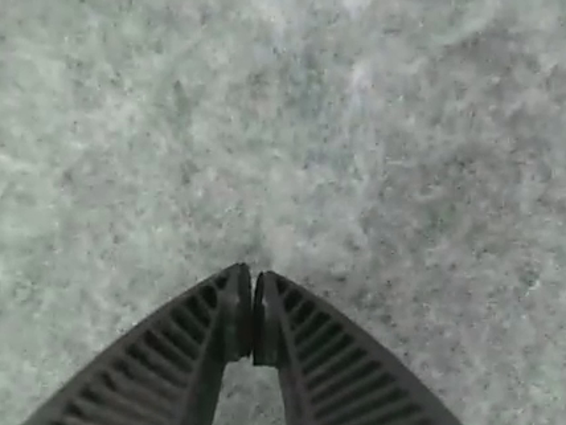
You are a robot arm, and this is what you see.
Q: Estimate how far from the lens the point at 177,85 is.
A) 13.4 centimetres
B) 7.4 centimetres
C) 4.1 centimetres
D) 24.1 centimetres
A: A
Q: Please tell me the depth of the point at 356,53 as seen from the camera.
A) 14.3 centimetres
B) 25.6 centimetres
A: A
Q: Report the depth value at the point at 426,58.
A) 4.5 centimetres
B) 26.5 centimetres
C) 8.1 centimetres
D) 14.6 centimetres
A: D
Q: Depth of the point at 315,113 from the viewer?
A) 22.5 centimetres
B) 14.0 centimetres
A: B
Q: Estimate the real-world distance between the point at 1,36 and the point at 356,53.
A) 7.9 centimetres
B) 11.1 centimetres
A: A
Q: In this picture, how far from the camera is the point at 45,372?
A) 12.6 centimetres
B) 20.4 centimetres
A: A
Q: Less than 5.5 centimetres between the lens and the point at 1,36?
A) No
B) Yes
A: A
